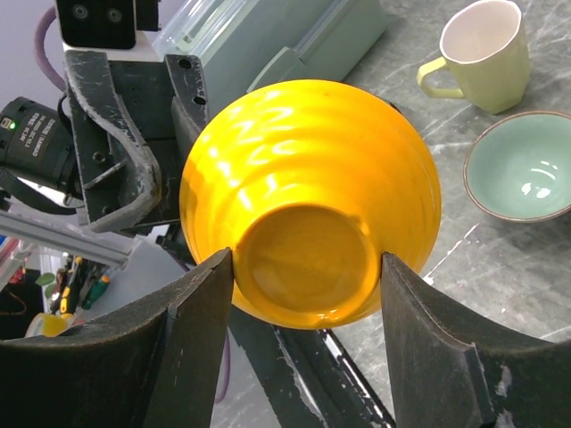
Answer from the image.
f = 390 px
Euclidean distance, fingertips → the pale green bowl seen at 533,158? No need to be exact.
The fingertips are 0.35 m from the pale green bowl.
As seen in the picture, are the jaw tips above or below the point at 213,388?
In the picture, the jaw tips are above the point at 213,388.
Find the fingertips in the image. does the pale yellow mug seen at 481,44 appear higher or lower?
In the image, the pale yellow mug seen at 481,44 appears higher than the fingertips.
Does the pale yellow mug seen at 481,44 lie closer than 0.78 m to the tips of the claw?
Yes.
